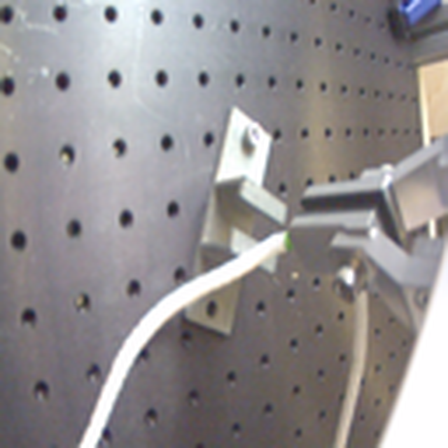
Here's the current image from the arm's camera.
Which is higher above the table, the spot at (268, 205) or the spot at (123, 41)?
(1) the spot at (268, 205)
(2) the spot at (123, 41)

1

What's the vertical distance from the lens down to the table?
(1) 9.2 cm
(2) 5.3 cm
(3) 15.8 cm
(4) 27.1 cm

3

